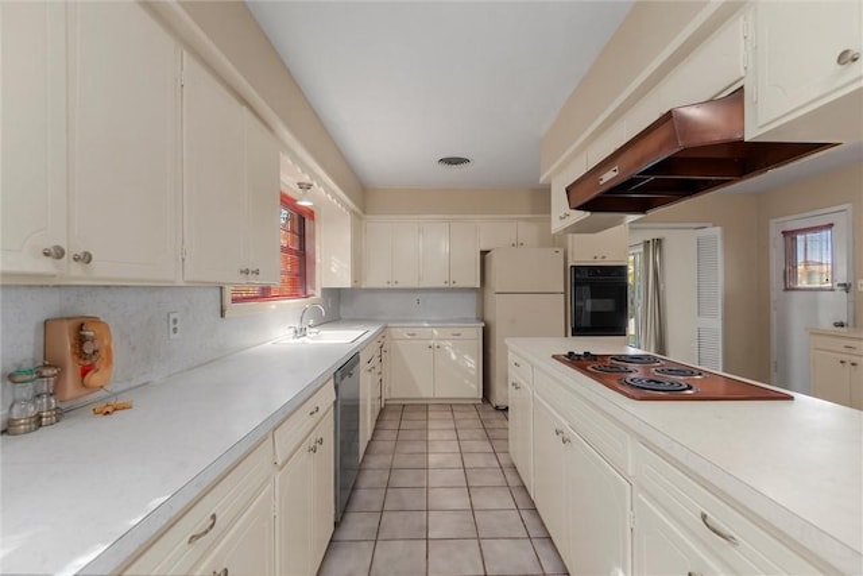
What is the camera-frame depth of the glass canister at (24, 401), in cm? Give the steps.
Edge pixels: (22, 366), (22, 434)
Actual span across the line of sight: about 17.7 cm
Span in pixels = 434 - 366 = 68 px
Focal length: about 360 px
Depth = focal length * actual span / span in pixels = 360 * 17.7 / 68 = 93.7 cm
